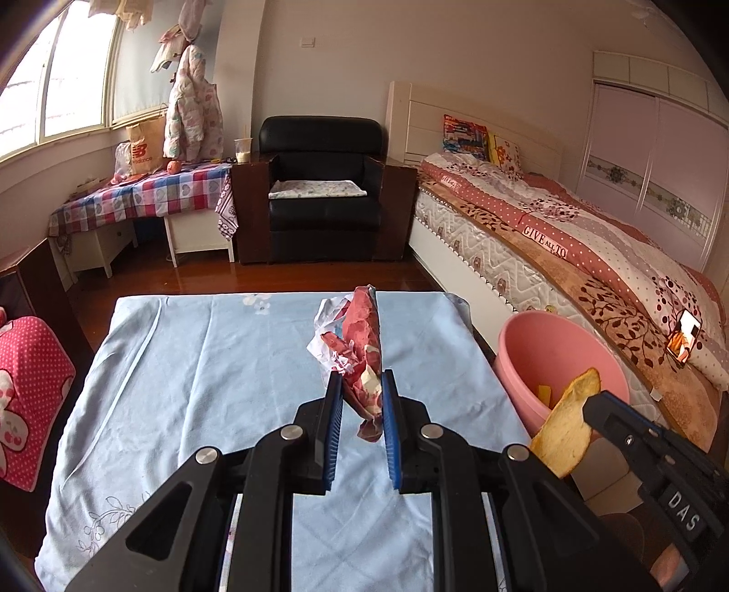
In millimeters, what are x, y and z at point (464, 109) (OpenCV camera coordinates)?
(743, -1469, 1587)

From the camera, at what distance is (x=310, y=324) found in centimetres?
35.7

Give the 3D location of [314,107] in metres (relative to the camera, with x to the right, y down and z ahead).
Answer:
(-0.333, -1.374, 1.533)

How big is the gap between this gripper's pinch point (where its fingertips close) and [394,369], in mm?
190

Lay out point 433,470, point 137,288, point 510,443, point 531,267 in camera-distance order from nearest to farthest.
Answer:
point 433,470 < point 510,443 < point 531,267 < point 137,288

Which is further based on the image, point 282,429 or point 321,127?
point 321,127

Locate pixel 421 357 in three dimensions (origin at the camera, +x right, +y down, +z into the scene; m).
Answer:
(0.071, 0.058, 0.332)

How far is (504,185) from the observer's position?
107.5cm

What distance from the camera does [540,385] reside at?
1.325 ft

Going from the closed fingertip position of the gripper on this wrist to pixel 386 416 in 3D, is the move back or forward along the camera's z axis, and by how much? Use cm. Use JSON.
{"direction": "back", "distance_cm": 3.6}

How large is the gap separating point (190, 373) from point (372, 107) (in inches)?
79.18

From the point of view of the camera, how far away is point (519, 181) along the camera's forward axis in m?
1.549

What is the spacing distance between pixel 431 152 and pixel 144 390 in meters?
2.059

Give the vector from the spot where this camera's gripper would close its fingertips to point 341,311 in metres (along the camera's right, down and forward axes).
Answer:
(-0.012, -0.034, 0.029)

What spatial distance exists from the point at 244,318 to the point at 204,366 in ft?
0.293

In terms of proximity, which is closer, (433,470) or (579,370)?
(433,470)

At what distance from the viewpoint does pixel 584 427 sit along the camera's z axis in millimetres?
112

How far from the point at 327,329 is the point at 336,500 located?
0.146 metres

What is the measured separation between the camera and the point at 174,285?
121.1cm

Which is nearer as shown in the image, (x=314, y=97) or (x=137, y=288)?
(x=137, y=288)

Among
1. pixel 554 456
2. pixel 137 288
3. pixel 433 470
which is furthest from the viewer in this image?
pixel 137 288

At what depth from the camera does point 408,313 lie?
0.391 m

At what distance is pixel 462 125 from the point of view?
159.4 cm

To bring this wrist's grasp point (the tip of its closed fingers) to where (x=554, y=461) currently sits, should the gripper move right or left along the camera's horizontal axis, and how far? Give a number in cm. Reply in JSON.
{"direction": "right", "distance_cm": 11.2}

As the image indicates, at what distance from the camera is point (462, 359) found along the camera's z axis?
1.080 ft

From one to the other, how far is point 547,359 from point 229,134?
6.582 feet

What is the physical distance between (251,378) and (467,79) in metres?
2.398
